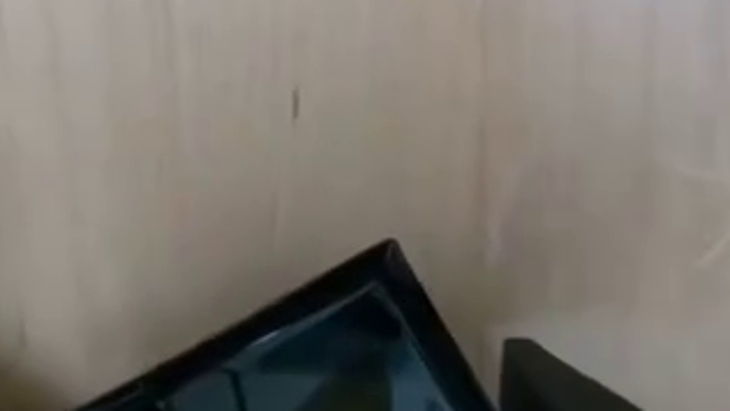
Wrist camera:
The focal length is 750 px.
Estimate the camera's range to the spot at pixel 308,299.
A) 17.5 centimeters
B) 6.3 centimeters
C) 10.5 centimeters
C) 10.5 centimeters
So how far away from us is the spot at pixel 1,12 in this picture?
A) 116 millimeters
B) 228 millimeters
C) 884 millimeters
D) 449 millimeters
A) 116 millimeters
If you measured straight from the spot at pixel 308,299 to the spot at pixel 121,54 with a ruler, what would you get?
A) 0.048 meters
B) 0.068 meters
A) 0.048 meters
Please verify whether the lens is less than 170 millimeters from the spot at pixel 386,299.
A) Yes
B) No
A) Yes
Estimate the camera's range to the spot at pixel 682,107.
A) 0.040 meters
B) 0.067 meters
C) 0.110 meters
C) 0.110 meters
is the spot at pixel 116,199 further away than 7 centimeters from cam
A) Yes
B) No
A) Yes
